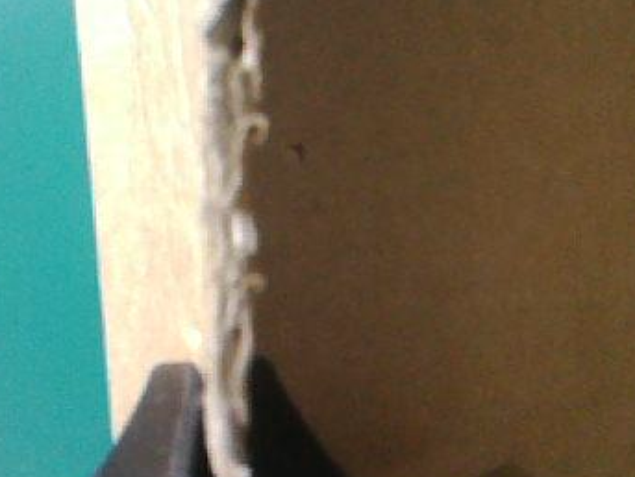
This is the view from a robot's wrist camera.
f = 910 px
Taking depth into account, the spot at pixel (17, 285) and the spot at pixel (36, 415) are 8 centimeters apart.
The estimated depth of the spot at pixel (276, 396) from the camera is 10 centimeters.
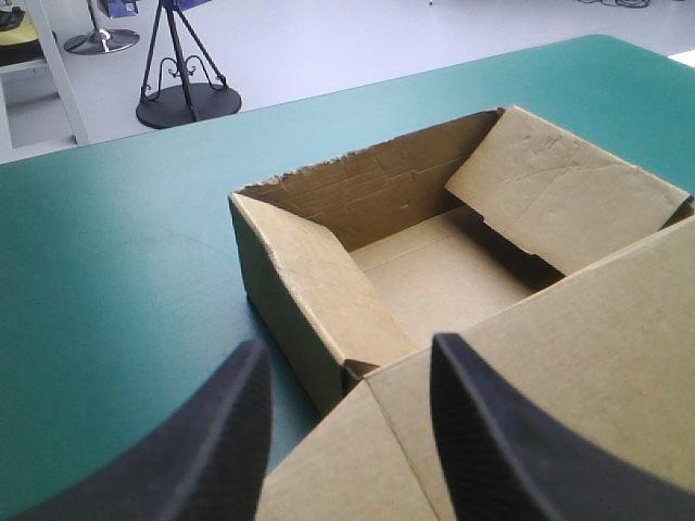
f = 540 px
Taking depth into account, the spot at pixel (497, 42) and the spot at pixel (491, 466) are 303 centimeters apart.
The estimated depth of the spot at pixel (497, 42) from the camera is 281 centimeters.
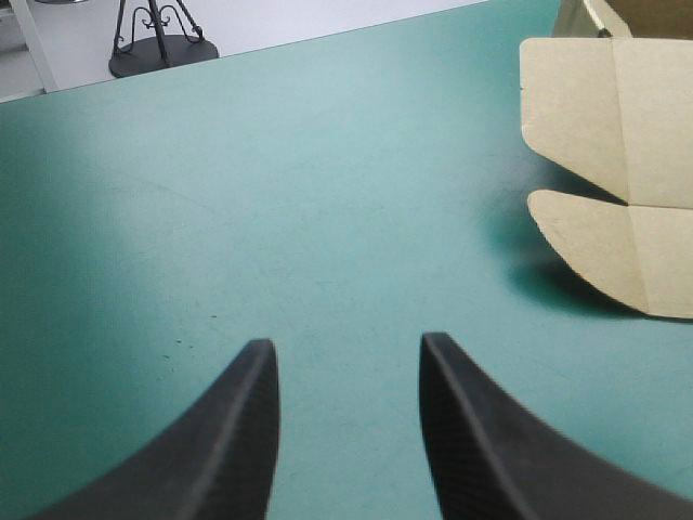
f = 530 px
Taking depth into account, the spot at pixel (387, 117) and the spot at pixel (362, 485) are 40 centimeters apart.
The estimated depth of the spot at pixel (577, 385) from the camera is 35 centimeters.
